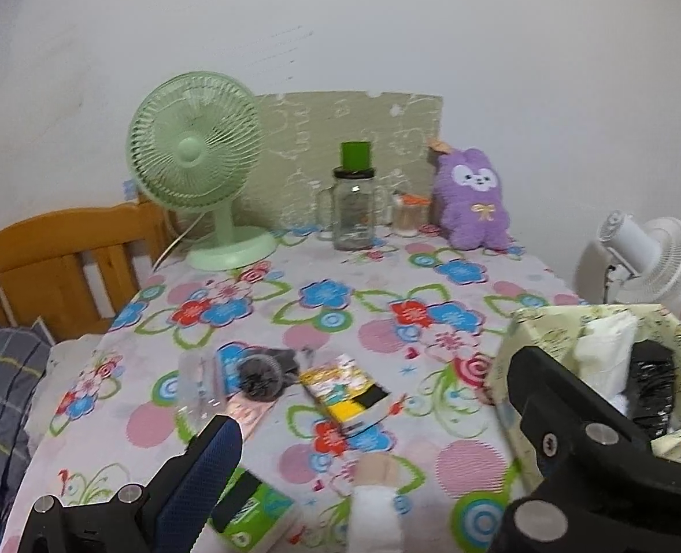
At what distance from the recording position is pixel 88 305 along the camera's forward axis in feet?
2.524

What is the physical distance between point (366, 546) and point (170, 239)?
71.2 cm

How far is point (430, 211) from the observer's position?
29.70 inches

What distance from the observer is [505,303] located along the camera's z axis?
45.6 cm

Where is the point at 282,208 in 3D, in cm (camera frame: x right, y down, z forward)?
(-12.3, -14.5, 73.9)

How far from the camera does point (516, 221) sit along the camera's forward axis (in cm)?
76.9

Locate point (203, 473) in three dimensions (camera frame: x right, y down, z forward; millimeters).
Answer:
(-39, 52, 82)

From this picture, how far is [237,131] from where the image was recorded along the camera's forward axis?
0.464 meters

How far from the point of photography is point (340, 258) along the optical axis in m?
0.605

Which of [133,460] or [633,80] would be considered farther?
[633,80]

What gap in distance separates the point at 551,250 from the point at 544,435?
899 mm

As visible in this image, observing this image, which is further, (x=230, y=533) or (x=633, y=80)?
(x=633, y=80)

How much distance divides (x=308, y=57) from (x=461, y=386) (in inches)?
25.13

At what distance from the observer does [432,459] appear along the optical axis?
0.249 metres

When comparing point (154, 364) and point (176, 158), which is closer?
point (154, 364)

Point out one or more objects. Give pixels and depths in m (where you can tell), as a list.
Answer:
- wooden headboard [60,266]
- yellow packet [346,390]: 0.296 m
- green desk fan [196,167]: 0.466 m
- purple plush [473,199]: 0.617 m
- green patterned board [306,144]: 0.685 m
- table [441,271]: 0.548 m

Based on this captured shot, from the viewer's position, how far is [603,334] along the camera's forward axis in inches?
9.20

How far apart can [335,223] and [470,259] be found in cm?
24.5
